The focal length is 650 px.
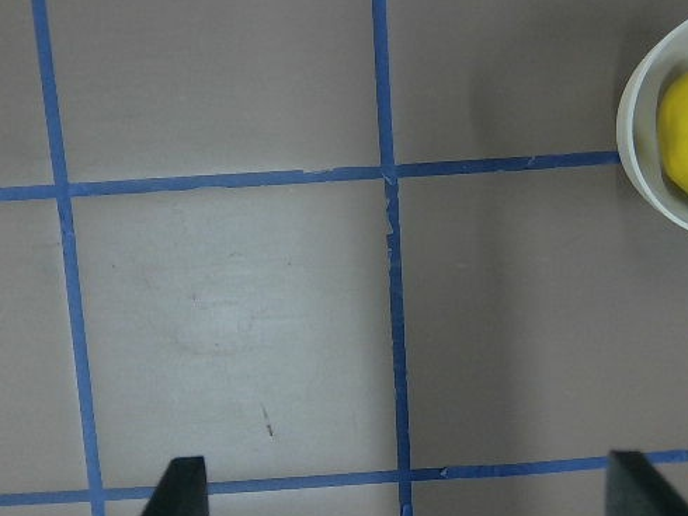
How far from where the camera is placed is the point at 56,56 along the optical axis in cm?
46.2

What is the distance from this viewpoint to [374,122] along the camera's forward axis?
473 mm

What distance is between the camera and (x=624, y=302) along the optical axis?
19.61 inches

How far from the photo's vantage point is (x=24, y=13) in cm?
45.7

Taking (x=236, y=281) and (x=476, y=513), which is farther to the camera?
(x=476, y=513)

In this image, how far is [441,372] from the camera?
1.661 ft

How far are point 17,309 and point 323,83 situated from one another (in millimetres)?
285

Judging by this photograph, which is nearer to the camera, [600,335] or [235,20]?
[235,20]

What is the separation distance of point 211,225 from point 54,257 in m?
0.120

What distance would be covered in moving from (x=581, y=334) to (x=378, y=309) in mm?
158

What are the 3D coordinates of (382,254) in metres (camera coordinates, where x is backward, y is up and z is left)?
(-0.490, 0.003, -0.029)

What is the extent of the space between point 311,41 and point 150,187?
0.519ft

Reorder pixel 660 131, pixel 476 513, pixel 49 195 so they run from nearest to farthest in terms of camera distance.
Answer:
pixel 660 131
pixel 49 195
pixel 476 513

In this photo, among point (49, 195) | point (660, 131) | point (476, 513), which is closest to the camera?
point (660, 131)

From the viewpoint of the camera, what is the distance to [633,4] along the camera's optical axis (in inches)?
18.16

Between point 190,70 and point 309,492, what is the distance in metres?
0.336

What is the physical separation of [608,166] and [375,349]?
22.3 centimetres

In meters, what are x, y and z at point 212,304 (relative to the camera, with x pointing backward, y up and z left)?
(-0.496, -0.035, 0.099)

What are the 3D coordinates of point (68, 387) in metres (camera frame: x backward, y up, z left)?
(-0.506, -0.099, 0.212)

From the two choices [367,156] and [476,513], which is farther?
[476,513]

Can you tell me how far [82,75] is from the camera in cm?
46.5

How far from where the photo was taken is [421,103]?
47.1 cm

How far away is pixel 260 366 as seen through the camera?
0.504 metres
